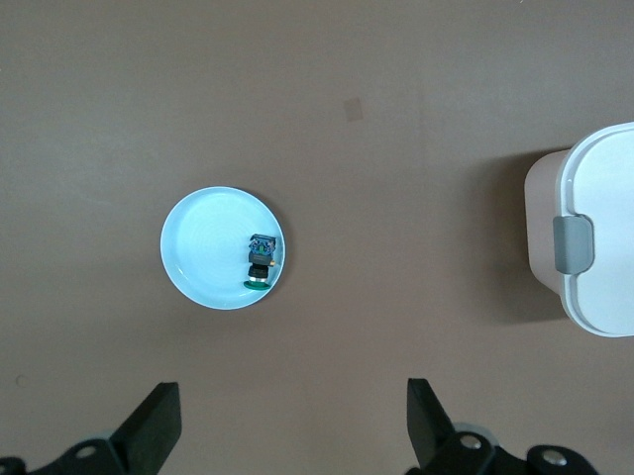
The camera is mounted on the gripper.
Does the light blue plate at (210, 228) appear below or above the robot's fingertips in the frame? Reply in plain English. The light blue plate at (210, 228) appears above the robot's fingertips in the frame.
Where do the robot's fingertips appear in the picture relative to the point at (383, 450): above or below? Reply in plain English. In the picture, the robot's fingertips are above the point at (383, 450).
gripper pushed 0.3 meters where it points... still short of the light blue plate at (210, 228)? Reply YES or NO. YES
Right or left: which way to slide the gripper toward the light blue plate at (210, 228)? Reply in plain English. To reach the light blue plate at (210, 228), the hand has to go left.
